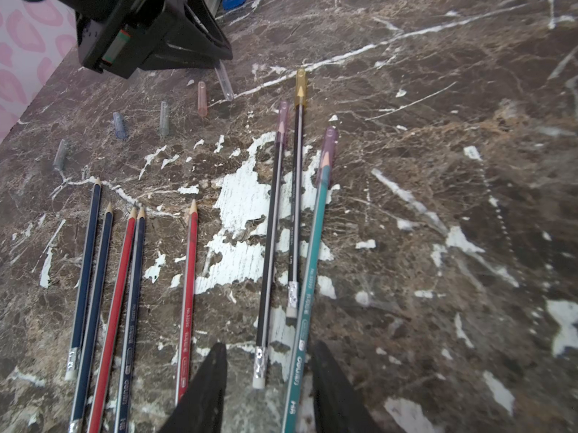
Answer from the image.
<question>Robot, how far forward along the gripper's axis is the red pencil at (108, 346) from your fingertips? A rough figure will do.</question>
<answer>0.05m</answer>
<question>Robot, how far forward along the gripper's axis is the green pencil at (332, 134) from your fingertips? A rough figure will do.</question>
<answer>0.13m</answer>
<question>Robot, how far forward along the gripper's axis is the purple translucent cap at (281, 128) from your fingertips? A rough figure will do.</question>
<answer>0.15m</answer>
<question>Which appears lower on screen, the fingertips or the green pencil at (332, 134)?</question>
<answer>the fingertips</answer>
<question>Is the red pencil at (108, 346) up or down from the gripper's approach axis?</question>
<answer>down</answer>
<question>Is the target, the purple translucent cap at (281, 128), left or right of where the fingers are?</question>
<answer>right</answer>
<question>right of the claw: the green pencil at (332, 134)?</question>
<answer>yes</answer>
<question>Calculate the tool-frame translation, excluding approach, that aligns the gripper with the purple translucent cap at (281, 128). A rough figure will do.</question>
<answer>0.01m to the right, 0.06m up</answer>
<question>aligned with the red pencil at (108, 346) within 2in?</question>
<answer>no</answer>
